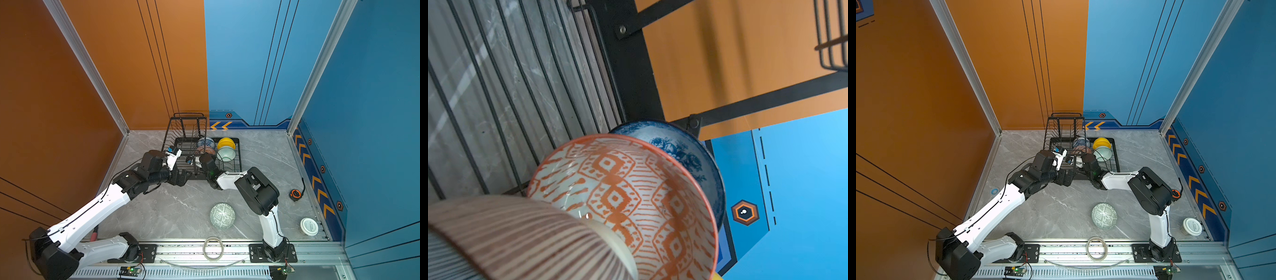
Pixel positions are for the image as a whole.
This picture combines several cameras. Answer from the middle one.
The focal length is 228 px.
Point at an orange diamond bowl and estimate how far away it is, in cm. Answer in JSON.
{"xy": [636, 197], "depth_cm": 16.4}
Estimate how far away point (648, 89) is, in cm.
23.4
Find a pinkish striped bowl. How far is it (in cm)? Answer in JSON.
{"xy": [523, 273], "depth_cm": 4.9}
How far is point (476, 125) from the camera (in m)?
0.140
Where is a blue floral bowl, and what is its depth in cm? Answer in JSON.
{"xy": [678, 147], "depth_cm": 20.5}
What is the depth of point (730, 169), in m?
0.394
